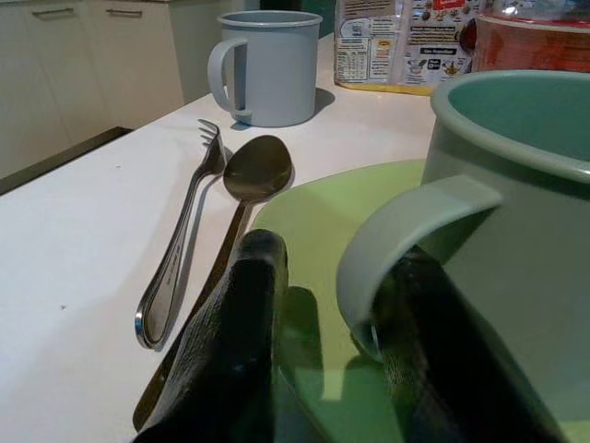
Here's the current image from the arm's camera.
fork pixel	(177, 259)
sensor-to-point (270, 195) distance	21 centimetres.
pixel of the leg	No leg visible.
